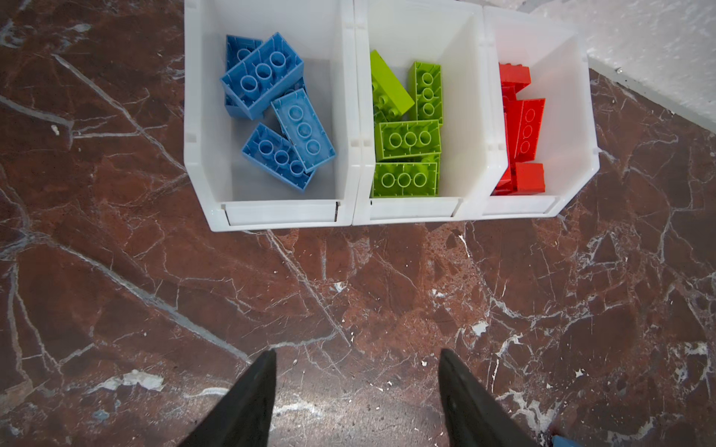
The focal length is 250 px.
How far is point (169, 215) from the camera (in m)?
0.230
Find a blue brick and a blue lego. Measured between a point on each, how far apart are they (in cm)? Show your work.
Blue brick: at (264, 75), depth ~ 22.1 cm
Blue lego: at (302, 127), depth ~ 22.9 cm
Difference across the image ~ 5.1 cm
Depth difference = 22.9 - 22.1 = 0.8 cm
Distance = sqrt(difference across the image**2 + depth difference**2) = sqrt(5.1**2 + 0.8**2) = 5.2 cm
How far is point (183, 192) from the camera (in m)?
0.234
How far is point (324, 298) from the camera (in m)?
0.256
